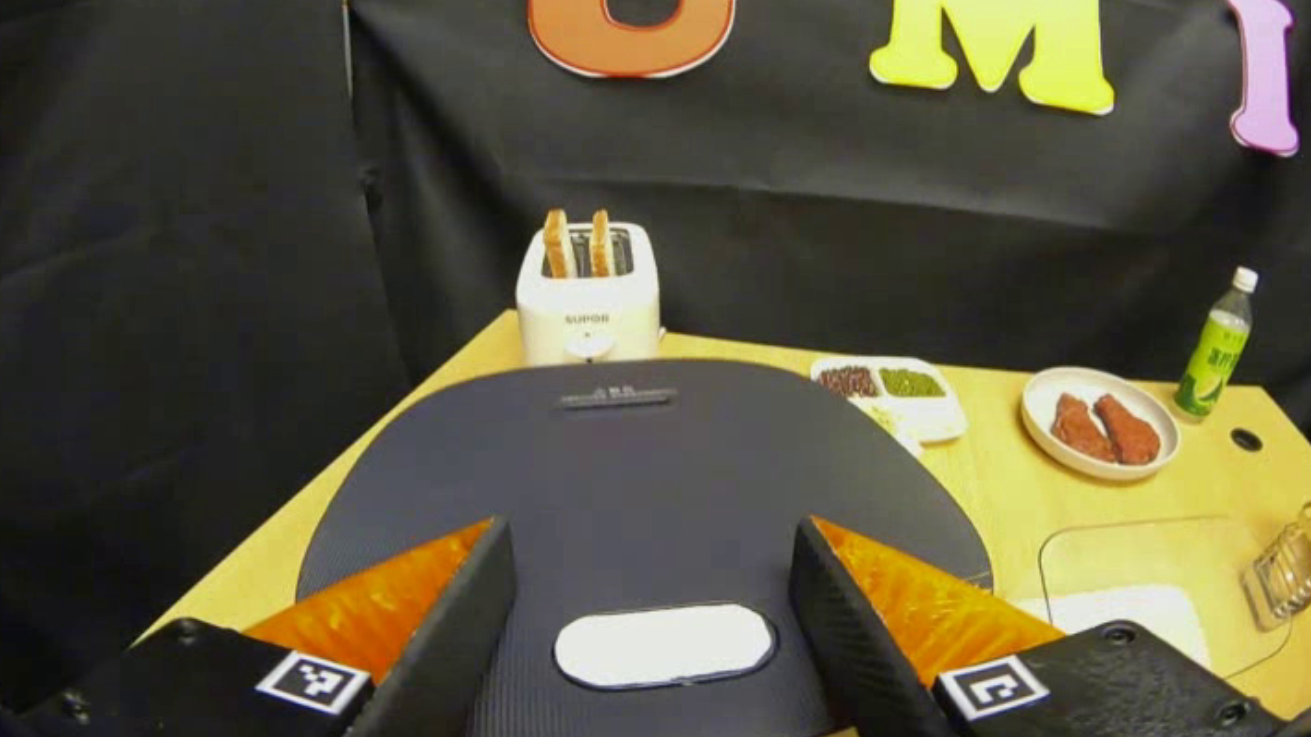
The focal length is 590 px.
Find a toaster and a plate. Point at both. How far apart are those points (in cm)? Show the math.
Toaster: at (588, 292), depth: about 45.4 cm
Plate: at (1099, 423), depth: about 49.8 cm
Offset in the image plane: about 54.1 cm
Depth offset = 49.8 - 45.4 = 4.4 cm
Total distance = sqrt(offset in the image plane^2 + depth offset^2) = sqrt(54.1^2 + 4.4^2) = 54.3 cm
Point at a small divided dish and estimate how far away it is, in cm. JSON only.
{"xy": [894, 386], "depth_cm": 58.2}
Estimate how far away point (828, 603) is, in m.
0.12
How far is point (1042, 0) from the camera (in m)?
0.55
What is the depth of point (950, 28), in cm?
59.7
